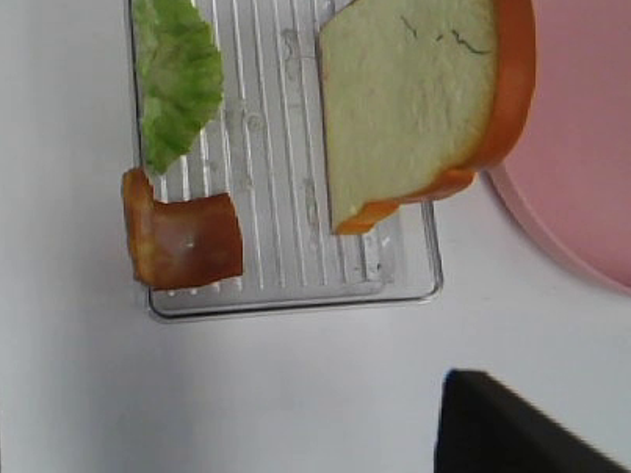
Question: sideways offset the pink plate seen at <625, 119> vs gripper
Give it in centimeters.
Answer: 23.2 cm to the right

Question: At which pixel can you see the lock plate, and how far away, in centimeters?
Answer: I can't tell, because I don't see any lock plate.

